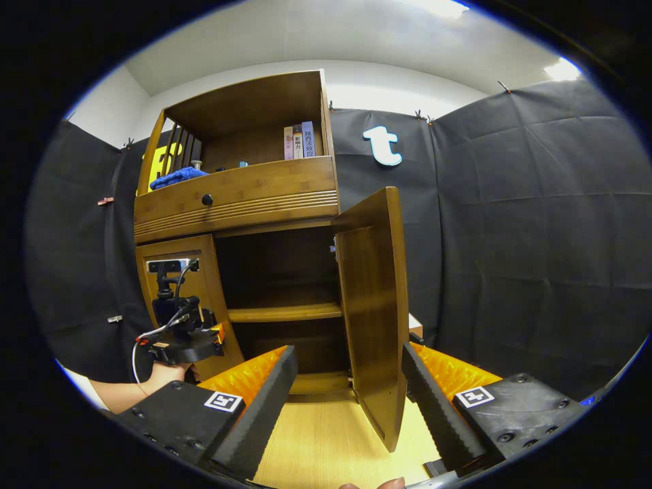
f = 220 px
Query: Would you say the spot at pixel (244, 350) is behind the spot at pixel (399, 104), depth-wise, from the camera's view? Write 1 for yes and 0 for no.
Result: 0
Query: The spot at pixel (382, 398) — depth? Round it. Don't use digits.
Result: Nine inches.
Query: Estimate the distance from the camera to the spot at pixel (231, 117). Round it. Don't use digits.
Result: Twenty-seven inches.
Query: distance from camera to the spot at pixel (216, 264)? Round it. Don't use digits.
Result: Eighteen inches.
